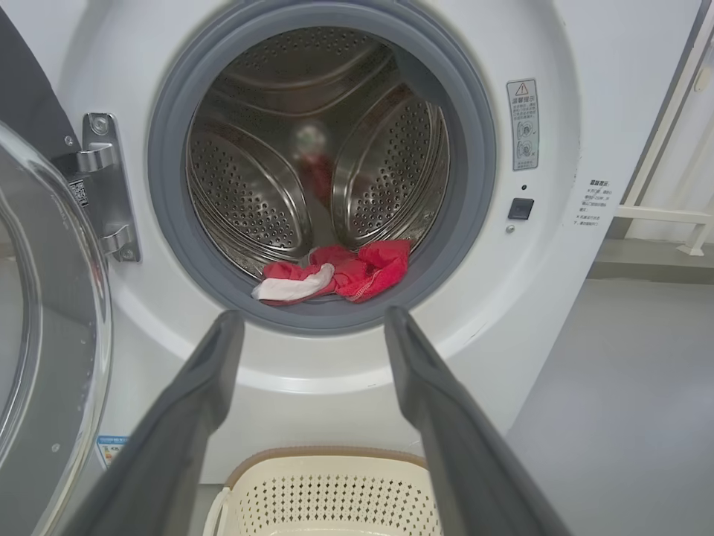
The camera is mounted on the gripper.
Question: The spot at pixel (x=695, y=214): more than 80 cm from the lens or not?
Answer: Yes

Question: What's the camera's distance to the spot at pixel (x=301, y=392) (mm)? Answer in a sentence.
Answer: The spot at pixel (x=301, y=392) is at a depth of 448 mm.

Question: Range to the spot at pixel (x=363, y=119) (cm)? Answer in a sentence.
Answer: Looking through the camera, the spot at pixel (x=363, y=119) is about 62.9 cm away.

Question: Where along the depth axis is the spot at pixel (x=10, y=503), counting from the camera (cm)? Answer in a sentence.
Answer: From where the picture was taken, the spot at pixel (x=10, y=503) is about 21.2 cm away.

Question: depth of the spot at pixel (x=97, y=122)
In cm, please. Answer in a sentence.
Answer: The spot at pixel (x=97, y=122) is at a depth of 28.6 cm.

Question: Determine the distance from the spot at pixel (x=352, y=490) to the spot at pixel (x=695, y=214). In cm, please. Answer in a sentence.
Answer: The real-world distance between the spot at pixel (x=352, y=490) and the spot at pixel (x=695, y=214) is approximately 149.3 cm.

